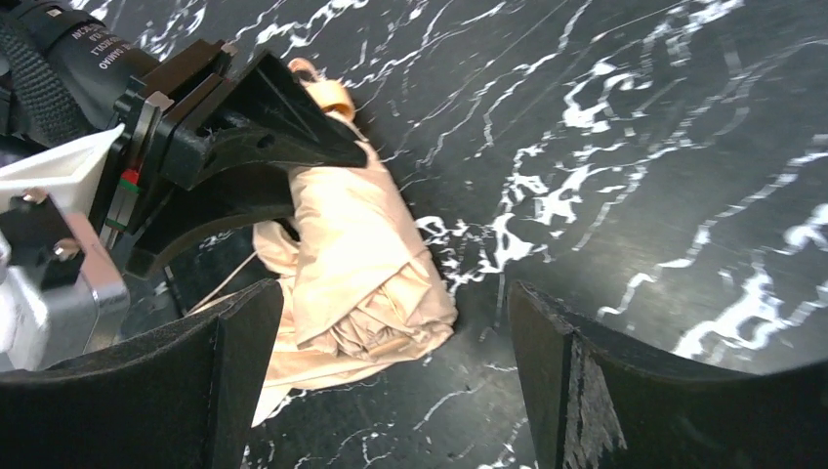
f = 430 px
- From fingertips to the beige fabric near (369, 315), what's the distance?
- 2.5 in
